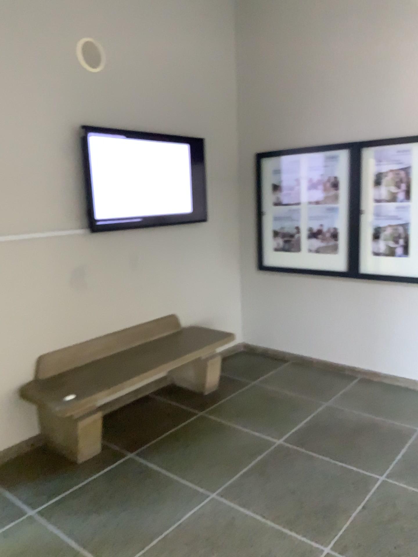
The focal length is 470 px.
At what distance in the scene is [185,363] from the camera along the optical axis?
12.3 ft

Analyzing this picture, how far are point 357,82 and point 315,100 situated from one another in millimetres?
371

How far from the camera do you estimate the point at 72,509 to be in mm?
2492

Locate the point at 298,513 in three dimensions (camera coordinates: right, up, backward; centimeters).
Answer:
(46, -123, -240)

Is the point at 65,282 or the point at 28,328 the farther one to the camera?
the point at 65,282

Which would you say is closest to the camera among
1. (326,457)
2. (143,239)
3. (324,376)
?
(326,457)

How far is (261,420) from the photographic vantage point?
338 cm

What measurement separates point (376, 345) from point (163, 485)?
7.36 ft

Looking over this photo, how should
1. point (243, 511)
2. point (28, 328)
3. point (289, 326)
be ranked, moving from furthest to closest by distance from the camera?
point (289, 326), point (28, 328), point (243, 511)

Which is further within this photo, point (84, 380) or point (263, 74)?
point (263, 74)

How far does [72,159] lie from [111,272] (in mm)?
880

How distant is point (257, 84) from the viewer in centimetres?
437

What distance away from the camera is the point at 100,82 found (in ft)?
11.0

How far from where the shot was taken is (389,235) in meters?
3.82

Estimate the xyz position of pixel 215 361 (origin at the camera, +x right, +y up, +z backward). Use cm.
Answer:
(6, -73, -384)

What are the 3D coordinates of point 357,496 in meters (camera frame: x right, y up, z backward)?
(0.80, -1.20, -2.51)

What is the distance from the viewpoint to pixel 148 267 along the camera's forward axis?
389 cm

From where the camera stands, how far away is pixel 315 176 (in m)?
4.12

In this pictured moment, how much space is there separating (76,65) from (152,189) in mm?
1035

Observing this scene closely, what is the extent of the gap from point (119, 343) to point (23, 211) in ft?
4.08

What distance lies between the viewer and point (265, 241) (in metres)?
4.49

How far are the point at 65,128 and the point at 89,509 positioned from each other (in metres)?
2.36
